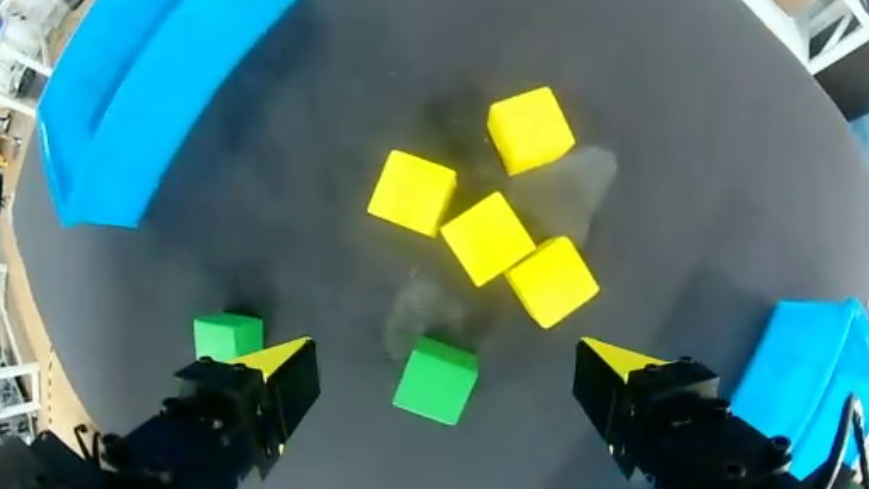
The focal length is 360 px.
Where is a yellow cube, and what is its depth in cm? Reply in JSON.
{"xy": [487, 238], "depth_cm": 14.7}
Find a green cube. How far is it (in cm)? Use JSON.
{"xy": [442, 374], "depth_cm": 13.5}
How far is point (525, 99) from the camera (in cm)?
15.2
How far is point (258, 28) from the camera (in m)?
0.184
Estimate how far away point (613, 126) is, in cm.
17.8
